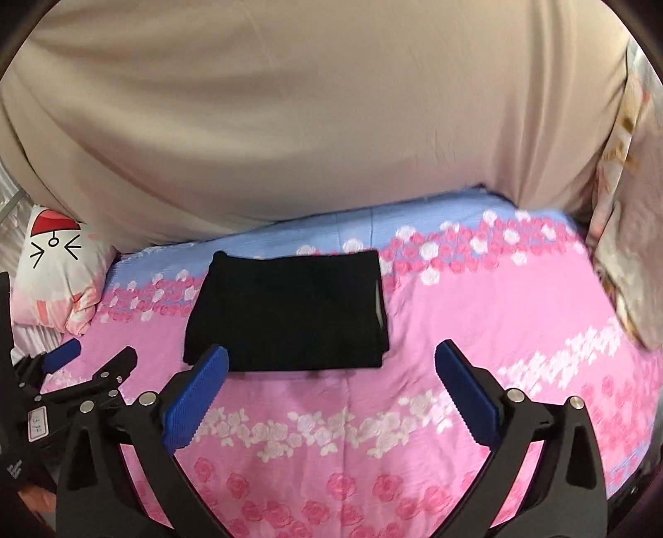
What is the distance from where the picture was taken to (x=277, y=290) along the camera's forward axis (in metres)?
0.29

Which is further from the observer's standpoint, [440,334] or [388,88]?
[440,334]

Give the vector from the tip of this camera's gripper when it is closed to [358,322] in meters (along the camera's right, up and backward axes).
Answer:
(0.028, -0.018, -0.127)

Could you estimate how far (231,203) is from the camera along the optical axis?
33.9 cm

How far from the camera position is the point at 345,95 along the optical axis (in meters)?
0.18

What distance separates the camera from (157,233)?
15.78 inches

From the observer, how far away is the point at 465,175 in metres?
0.32

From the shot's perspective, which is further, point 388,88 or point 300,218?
point 300,218

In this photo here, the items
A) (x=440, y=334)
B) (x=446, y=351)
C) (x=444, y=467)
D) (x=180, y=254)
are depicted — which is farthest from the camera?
(x=180, y=254)

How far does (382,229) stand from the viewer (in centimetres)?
37.1

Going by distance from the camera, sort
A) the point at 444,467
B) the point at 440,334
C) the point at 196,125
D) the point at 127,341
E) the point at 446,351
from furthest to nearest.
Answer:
the point at 127,341 → the point at 440,334 → the point at 196,125 → the point at 444,467 → the point at 446,351

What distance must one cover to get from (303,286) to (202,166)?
190mm

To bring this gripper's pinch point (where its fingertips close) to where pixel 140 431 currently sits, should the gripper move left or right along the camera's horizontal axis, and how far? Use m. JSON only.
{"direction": "left", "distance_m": 0.054}

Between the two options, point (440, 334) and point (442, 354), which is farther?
point (440, 334)

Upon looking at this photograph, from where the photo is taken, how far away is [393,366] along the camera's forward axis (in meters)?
0.24

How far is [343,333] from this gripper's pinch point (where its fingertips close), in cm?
12.7

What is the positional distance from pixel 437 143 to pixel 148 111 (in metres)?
0.32

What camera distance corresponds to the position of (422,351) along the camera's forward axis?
24.8cm

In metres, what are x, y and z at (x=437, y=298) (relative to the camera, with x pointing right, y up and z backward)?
(0.128, -0.034, -0.285)

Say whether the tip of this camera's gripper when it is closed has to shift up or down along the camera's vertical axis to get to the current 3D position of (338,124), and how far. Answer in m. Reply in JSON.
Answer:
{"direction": "up", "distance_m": 0.177}

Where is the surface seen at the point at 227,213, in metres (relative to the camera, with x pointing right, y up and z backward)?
(-0.156, 0.085, -0.363)

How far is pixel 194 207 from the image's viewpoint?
1.116 ft

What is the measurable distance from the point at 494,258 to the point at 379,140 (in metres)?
0.22

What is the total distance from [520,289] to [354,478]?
11.48 inches

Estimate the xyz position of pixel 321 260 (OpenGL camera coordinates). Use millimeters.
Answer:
(-10, 11, -313)

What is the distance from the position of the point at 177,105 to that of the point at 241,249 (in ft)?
0.84

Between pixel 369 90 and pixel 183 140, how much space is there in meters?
0.20
